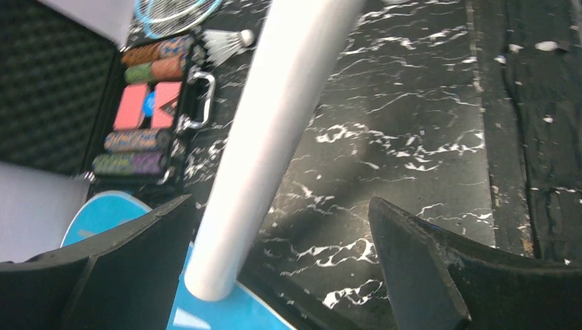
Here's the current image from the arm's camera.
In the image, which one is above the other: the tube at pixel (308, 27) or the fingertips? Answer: the tube at pixel (308, 27)
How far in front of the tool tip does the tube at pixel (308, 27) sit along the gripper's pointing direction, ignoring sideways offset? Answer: 4.7 inches
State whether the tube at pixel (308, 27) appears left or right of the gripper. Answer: right
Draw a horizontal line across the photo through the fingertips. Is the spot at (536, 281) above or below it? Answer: below
